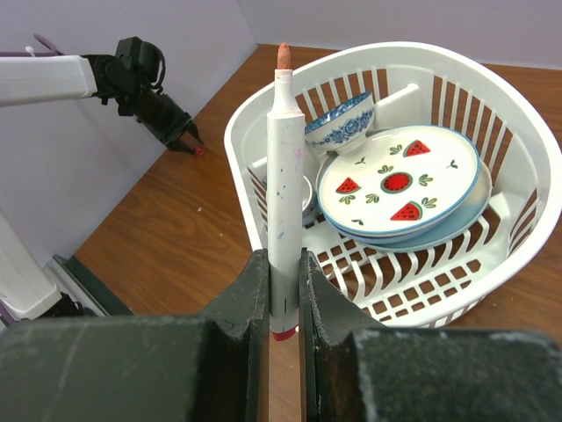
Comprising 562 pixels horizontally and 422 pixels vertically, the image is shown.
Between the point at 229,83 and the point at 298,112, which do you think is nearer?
the point at 298,112

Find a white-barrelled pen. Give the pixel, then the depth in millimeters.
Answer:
[283, 176], 111 millimeters

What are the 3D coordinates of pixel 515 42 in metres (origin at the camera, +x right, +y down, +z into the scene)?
(0.376, -0.287, 0.565)

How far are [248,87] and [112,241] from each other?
0.470 m

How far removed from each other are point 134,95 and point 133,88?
15 mm

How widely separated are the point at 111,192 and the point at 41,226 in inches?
5.96

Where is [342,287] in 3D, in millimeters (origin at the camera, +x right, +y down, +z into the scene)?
(73, 96, 465)

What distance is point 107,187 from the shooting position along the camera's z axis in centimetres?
77.9

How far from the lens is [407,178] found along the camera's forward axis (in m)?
0.449

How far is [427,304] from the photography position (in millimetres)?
431

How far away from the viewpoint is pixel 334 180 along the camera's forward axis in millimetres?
502

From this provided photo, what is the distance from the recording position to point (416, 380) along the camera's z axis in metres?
0.031

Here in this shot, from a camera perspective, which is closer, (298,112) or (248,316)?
(248,316)

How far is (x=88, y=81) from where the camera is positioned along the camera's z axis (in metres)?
0.493

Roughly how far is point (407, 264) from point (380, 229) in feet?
0.259

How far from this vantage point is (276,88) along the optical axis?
0.343 ft

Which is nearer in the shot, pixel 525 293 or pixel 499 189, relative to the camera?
pixel 525 293

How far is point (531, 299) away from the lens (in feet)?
1.309
